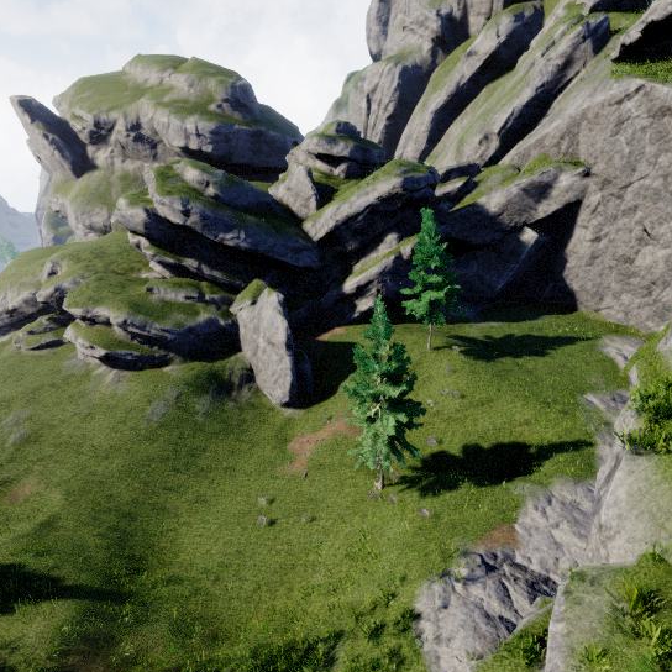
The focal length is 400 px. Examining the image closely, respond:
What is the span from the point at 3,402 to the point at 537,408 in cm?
3857

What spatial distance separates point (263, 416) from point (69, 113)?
59.5m

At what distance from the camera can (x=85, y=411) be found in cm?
2906

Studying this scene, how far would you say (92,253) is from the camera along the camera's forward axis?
1685 inches

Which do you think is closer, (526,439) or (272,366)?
(526,439)

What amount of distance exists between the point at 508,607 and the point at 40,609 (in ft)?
62.3

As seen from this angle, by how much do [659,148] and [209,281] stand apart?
36.5m

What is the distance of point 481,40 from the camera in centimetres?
5774

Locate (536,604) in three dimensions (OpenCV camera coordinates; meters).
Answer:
(5.99, 8.06, 11.66)

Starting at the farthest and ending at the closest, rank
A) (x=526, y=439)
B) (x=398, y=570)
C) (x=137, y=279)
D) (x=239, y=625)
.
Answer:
(x=137, y=279) > (x=526, y=439) > (x=239, y=625) > (x=398, y=570)

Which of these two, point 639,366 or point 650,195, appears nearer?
point 639,366

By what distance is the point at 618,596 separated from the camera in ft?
30.6

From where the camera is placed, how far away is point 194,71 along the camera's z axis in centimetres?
5757

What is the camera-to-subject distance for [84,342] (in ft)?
106

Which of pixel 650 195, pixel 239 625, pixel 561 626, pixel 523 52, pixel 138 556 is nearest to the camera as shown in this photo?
pixel 561 626

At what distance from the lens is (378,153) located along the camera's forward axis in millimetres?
42645

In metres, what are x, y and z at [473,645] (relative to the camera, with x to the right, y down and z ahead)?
(4.13, 9.32, 11.63)

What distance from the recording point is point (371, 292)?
3545cm

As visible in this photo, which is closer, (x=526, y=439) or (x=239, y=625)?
(x=239, y=625)

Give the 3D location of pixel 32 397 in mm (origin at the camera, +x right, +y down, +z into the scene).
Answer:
(-23895, 4848, 30401)

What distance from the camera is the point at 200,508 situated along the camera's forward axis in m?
23.6

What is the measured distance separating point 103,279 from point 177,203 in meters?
10.8

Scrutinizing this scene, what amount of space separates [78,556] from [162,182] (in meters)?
28.7
